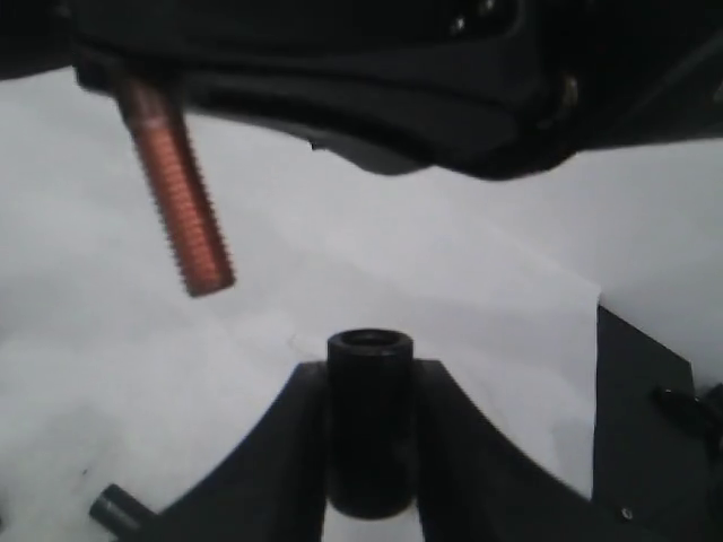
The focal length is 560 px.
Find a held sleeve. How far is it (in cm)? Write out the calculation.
Location: (371, 384)
Opposite edges: (370, 329), (370, 518)
Size in the image = 518 - 329 = 189 px
True size ≈ 3.6 cm
Depth = focal length * true size / size in the image = 560 * 3.6 / 189 = 10.7 cm
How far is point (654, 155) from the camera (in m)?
0.515
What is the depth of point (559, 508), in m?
0.066
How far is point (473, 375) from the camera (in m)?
0.459
